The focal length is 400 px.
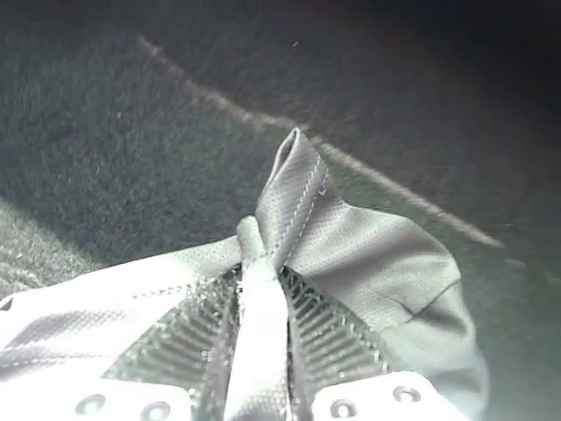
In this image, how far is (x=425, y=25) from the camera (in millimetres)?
197

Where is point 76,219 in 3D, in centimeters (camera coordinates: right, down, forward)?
(-9.6, 0.7, 19.2)

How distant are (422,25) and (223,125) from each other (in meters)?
0.110

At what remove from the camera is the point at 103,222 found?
0.191 m

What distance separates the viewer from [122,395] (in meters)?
0.074

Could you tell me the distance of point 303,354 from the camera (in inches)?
3.57

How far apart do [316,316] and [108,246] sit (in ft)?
0.410

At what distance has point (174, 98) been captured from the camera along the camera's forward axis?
0.196 meters

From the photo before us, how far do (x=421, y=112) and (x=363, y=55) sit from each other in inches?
1.56

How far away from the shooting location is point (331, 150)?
0.191 metres

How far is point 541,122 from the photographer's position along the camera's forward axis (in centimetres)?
19.0

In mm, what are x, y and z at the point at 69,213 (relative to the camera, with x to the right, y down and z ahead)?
(-99, 4, 192)

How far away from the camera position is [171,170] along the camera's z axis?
192mm

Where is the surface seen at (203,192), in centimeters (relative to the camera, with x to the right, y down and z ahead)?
(-3.5, -0.6, 19.0)

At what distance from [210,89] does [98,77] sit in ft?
0.184

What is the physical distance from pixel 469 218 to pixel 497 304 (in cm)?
4.0

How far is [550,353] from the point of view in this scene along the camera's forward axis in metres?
0.178

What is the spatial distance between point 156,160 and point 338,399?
0.149 m
